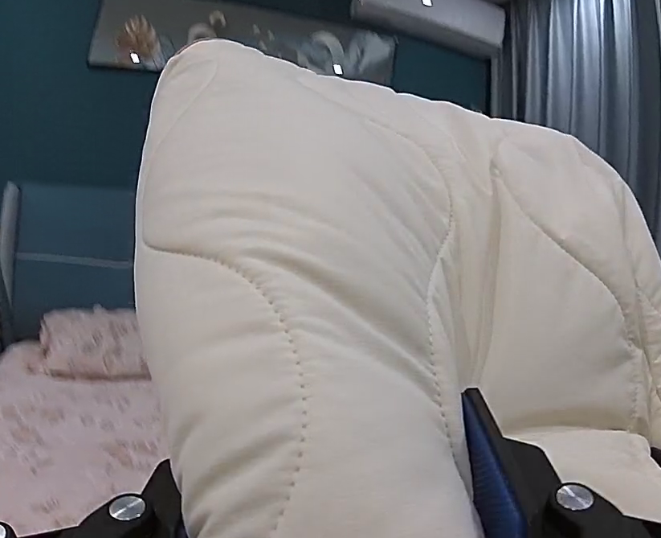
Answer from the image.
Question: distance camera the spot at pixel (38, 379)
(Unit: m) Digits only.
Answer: 1.308

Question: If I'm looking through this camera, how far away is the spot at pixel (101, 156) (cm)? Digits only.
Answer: 187.8

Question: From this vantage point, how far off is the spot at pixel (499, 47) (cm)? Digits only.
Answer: 235.5

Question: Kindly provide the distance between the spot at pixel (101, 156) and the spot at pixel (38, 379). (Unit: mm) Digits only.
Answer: 987

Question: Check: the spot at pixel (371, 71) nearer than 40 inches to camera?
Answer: No.

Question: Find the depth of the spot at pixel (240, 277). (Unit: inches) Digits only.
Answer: 3.8

